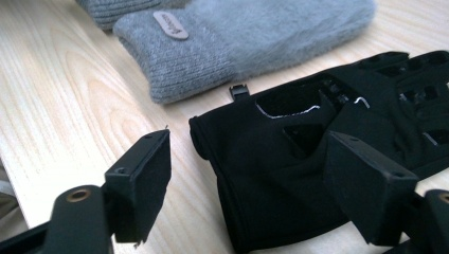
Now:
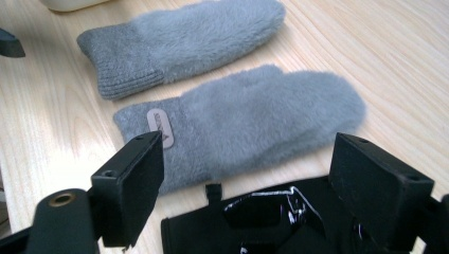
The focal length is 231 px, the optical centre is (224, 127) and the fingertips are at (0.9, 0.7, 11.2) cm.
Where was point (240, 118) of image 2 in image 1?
[254, 11]
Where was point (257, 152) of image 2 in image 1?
[281, 38]
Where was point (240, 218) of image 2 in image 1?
[276, 107]
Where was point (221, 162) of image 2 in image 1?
[245, 50]
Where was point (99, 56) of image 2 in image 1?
out of view
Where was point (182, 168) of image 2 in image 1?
[204, 58]
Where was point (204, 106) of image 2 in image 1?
[213, 7]
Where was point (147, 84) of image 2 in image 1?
[144, 3]
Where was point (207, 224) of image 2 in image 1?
[239, 115]
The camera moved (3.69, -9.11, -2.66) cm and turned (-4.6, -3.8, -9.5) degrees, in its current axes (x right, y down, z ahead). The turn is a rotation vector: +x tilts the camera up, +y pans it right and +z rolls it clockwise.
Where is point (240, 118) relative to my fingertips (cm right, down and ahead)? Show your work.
In image 1: (254, 11)
Lens distortion: small
With the camera's turn undone = (254, 11) rotated by (4.6, 3.8, 9.5) degrees = (293, -7)
Disparity in y = -7 - 118 = -125 px
Pixels from centre = -7 - 127 = -134 px
Depth = (focal length × move down - pixels from centre × move ahead) / disparity = (231 × (-9.11) - (-134) × (-2.66)) / (-125) = (-2104.41 - 356.44) / (-125) = -2460.85 / (-125) = 19.7 cm
Right of the camera = (x - centre x) × depth / focal length = (240 - 224) × 19.7 / 231 = 1.4 cm
Down from the camera = (y - centre y) × depth / focal length = (118 - 127) × 19.7 / 231 = -0.8 cm
Offset = (right, down, depth) - fingertips = (1.4, -0.8, 19.7) - (0.9, 0.7, 11.2) = (0.5, -1.5, 8.5) cm
Would closing now pinch that exact spot? no
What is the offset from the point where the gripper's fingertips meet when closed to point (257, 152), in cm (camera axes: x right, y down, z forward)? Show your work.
In image 1: (281, 38)
Lens distortion: small
With the camera's turn undone = (281, 38) rotated by (4.6, 3.8, 9.5) degrees = (316, 27)
Disparity in y = 27 - 152 = -125 px
Pixels from centre = 27 - 127 = -100 px
Depth = (focal length × move down - pixels from centre × move ahead) / disparity = (231 × (-9.11) - (-100) × (-2.66)) / (-125) = (-2104.41 - 266) / (-125) = -2370.41 / (-125) = 19.0 cm
Right of the camera = (x - centre x) × depth / focal length = (257 - 224) × 19.0 / 231 = 2.7 cm
Down from the camera = (y - centre y) × depth / focal length = (152 - 127) × 19.0 / 231 = 2.1 cm
Offset = (right, down, depth) - fingertips = (2.7, 2.1, 19.0) - (0.9, 0.7, 11.2) = (1.8, 1.4, 7.8) cm
Would closing now pinch that exact spot? no
